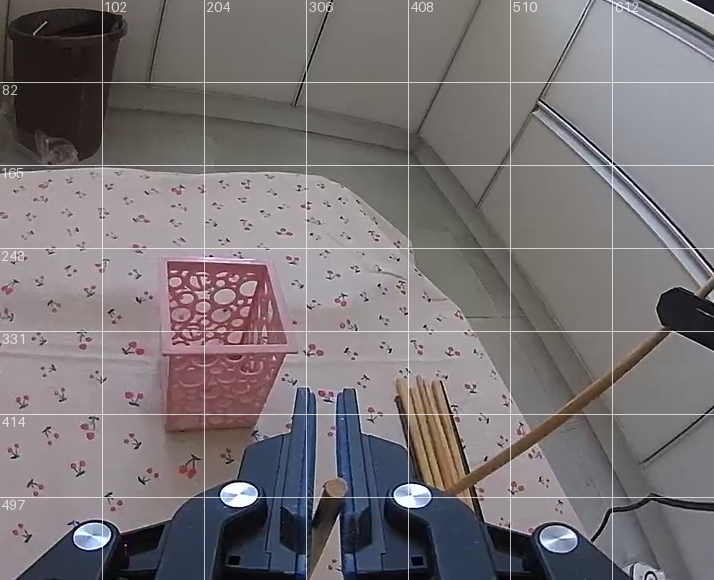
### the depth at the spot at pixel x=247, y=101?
around 46.0 inches

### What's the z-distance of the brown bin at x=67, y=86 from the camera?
around 28.1 inches

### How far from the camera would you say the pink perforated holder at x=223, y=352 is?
around 9.9 inches

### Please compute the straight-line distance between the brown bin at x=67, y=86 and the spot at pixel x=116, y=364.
around 27.7 inches

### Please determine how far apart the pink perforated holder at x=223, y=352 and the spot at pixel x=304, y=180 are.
around 14.8 inches

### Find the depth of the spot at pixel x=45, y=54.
around 25.4 inches

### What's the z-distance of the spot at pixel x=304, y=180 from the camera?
around 23.0 inches

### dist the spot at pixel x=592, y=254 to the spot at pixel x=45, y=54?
around 44.0 inches

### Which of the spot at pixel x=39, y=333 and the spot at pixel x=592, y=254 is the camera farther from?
the spot at pixel x=592, y=254

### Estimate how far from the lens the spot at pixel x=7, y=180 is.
around 15.9 inches

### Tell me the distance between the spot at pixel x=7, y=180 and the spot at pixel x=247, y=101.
around 33.9 inches

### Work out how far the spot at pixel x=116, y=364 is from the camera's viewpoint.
around 12.5 inches

